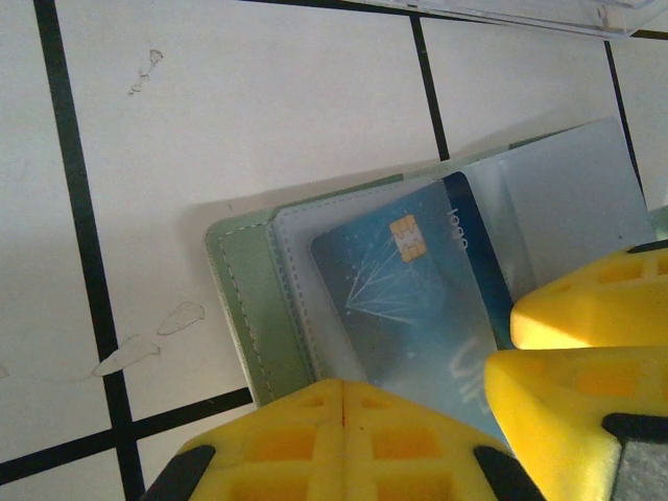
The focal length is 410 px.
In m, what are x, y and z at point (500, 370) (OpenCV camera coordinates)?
(0.038, 0.027, 0.093)

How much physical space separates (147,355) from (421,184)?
79 mm

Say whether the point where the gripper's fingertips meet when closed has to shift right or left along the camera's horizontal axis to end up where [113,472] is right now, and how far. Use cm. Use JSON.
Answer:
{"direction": "left", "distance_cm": 4.6}

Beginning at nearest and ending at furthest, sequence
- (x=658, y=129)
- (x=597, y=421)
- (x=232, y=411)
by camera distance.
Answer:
1. (x=597, y=421)
2. (x=232, y=411)
3. (x=658, y=129)

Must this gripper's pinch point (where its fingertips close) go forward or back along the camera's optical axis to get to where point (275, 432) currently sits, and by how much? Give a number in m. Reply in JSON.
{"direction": "back", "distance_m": 0.022}

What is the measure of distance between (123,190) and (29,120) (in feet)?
0.07

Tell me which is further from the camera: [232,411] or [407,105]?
[407,105]

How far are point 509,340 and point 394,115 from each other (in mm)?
74

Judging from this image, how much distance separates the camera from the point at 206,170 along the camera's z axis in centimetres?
9.8

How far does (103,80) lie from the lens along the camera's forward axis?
0.297ft

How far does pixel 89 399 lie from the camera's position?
0.08 m

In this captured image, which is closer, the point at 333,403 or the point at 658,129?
the point at 333,403

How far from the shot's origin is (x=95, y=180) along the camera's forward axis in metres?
0.09

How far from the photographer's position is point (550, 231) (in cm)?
13.4

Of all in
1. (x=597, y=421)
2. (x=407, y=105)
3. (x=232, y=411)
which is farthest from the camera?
(x=407, y=105)

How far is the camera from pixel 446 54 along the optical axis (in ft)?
0.44

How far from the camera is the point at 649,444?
62 mm

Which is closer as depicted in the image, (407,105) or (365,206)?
(365,206)

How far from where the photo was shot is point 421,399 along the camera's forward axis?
0.10 m

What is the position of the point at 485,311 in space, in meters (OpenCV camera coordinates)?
(0.043, 0.016, 0.115)

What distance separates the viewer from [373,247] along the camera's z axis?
0.10 meters

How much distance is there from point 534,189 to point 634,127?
0.08 meters

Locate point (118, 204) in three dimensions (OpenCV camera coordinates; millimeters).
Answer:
(-46, -11, 89)

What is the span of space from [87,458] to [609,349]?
10.8cm

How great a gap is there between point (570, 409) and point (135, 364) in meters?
0.09

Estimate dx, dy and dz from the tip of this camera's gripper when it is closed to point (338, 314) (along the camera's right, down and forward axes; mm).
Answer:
(0, -20, 4)

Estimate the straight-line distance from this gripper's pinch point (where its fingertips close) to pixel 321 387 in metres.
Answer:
0.01
